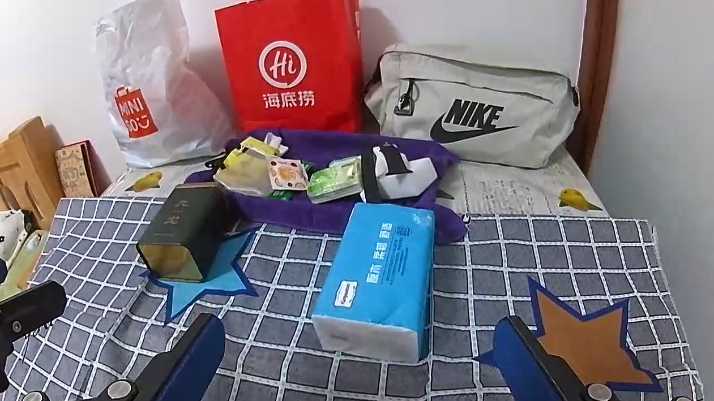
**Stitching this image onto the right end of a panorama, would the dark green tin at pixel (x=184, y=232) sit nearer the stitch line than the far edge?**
yes

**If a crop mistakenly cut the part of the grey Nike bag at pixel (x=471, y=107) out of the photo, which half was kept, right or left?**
left

